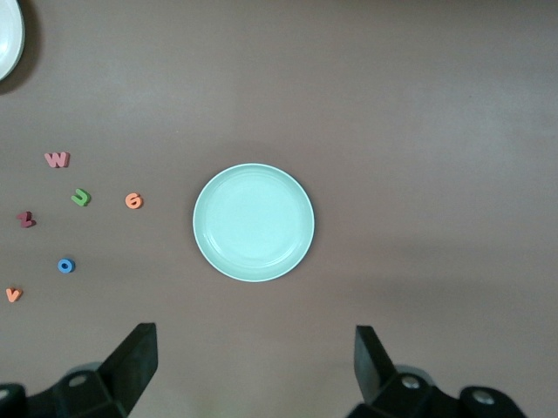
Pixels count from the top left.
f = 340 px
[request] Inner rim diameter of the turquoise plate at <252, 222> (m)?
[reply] 0.188 m.
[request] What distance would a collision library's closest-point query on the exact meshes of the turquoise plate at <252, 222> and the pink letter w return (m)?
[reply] 0.229 m.
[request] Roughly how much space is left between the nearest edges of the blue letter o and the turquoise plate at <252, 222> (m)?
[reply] 0.231 m.
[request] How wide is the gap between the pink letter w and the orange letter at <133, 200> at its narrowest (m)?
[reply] 0.112 m.
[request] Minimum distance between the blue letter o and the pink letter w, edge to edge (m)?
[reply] 0.159 m.
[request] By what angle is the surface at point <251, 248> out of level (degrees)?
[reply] 1°.
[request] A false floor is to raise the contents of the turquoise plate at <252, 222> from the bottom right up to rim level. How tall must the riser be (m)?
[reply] 0.018 m.
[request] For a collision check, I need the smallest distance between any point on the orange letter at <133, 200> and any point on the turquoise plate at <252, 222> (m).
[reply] 0.094 m.
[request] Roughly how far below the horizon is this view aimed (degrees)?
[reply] 81°.
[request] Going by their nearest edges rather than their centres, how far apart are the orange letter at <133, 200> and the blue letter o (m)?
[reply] 0.147 m.
